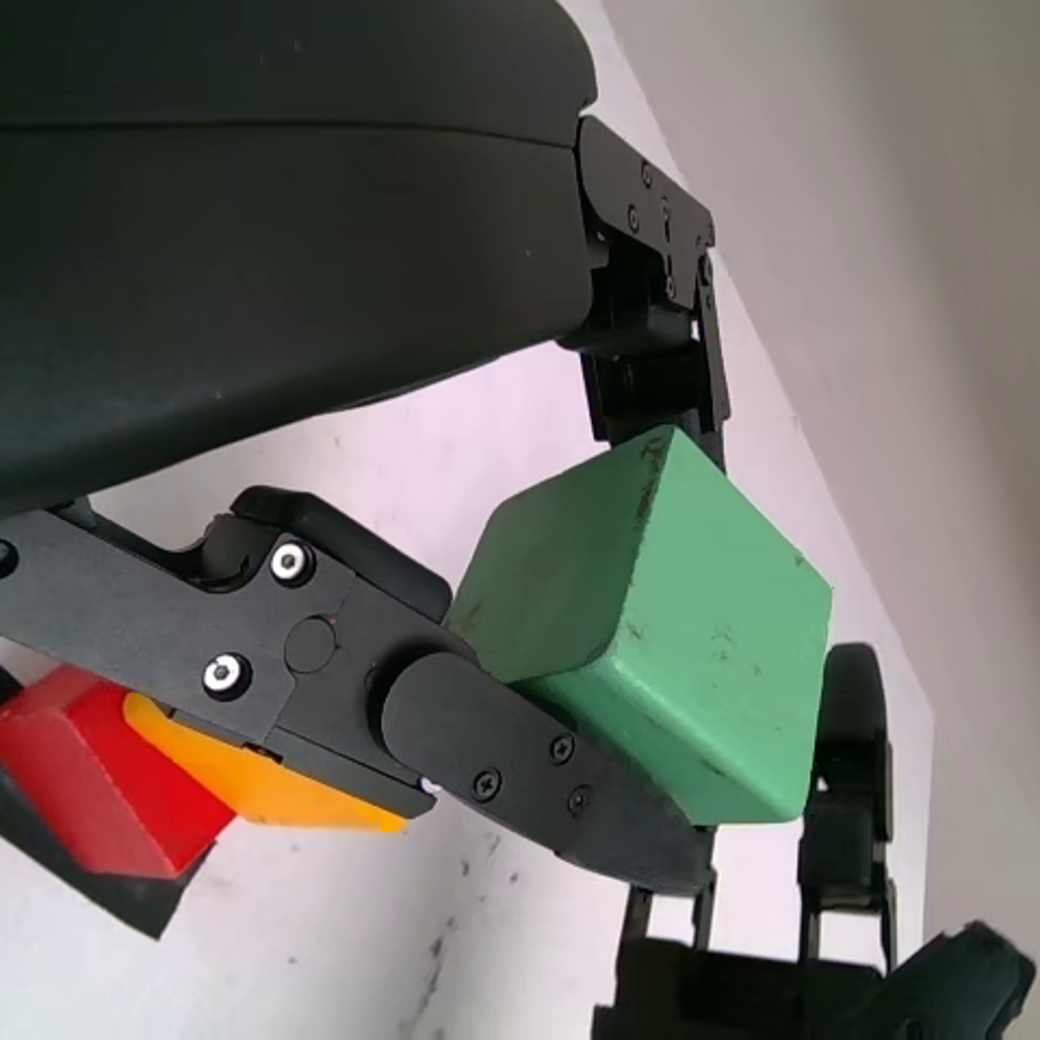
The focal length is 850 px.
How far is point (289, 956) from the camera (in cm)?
27.4
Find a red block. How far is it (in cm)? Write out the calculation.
Location: (118, 802)
Endpoints: (24, 689), (186, 870)
Apparent size = √((186 - 24)² + (870 - 689)²) = 243 px
True size ≈ 5.7 cm
Distance from the camera = focal length · true size / apparent size = 850 · 5.7 / 243 = 19.9 cm
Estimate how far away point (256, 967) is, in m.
0.265
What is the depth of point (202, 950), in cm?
25.1
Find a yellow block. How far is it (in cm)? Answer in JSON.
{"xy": [267, 791], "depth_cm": 18.3}
